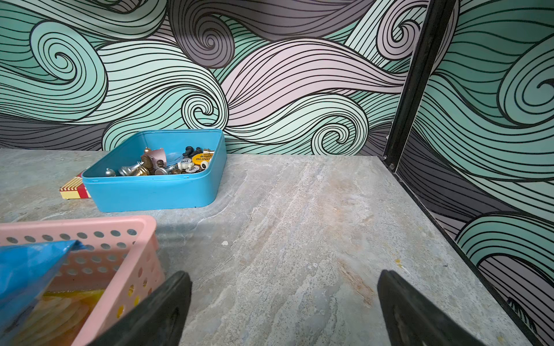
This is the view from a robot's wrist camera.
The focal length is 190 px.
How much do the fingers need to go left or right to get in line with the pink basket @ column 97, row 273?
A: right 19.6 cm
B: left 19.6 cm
B
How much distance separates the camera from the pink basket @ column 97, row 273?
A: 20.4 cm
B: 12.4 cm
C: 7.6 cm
A
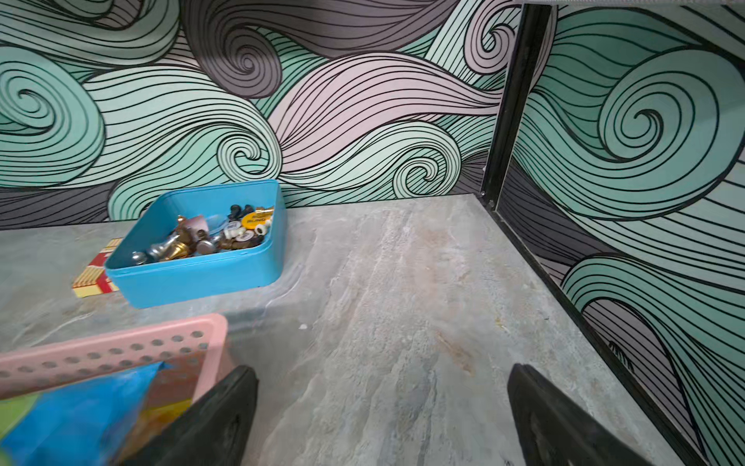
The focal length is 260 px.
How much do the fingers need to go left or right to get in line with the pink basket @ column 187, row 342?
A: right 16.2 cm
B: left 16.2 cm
B
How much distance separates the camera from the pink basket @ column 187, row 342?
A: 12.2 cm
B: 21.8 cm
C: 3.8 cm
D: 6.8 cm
B
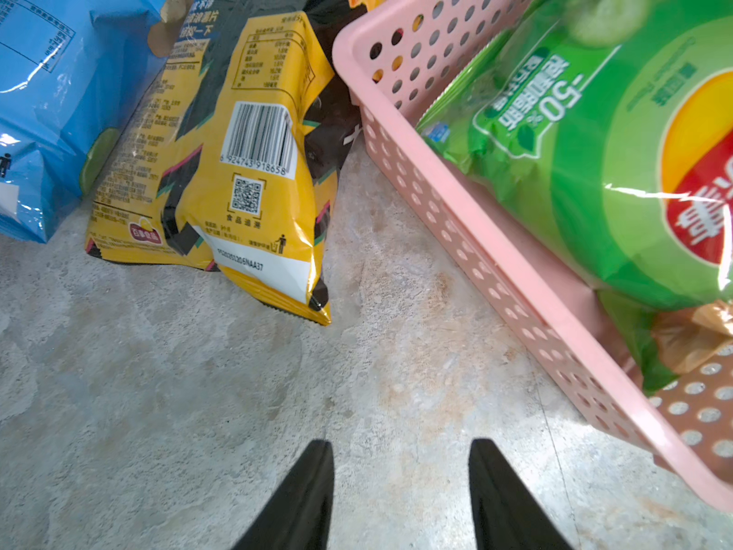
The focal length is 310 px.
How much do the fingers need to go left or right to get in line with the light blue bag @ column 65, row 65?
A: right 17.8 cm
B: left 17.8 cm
B
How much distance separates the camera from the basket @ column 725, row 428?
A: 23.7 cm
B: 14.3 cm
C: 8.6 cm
B
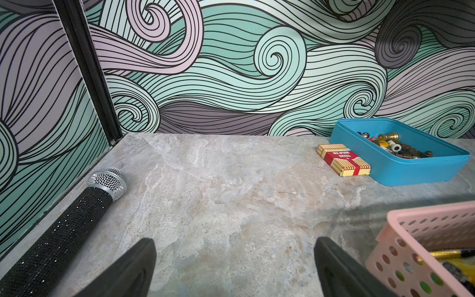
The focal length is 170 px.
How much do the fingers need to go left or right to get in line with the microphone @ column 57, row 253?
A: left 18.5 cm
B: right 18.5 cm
A
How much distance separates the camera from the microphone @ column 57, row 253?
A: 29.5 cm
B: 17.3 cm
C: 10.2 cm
B
